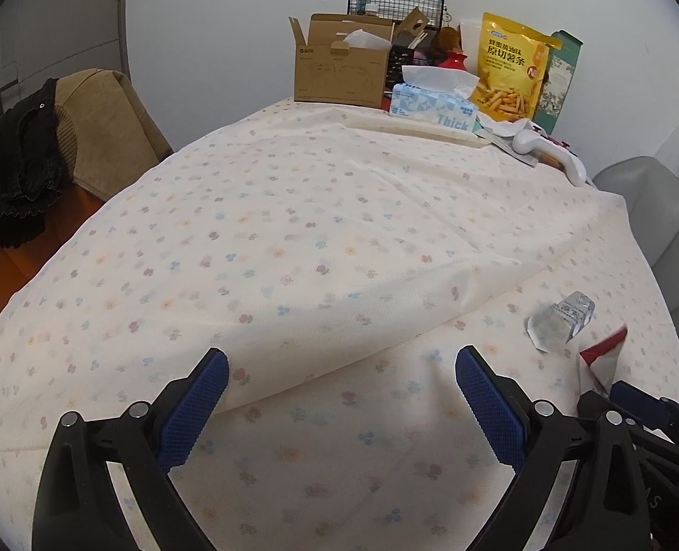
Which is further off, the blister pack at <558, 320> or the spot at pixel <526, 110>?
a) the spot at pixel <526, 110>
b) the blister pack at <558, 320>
a)
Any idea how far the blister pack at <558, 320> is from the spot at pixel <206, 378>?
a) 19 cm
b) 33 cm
a)
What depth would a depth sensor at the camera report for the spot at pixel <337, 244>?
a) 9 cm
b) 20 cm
b)
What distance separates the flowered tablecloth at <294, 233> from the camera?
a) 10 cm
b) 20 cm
b)
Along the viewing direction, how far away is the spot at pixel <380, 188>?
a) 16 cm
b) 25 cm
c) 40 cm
b)
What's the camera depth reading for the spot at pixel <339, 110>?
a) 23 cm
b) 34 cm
b)
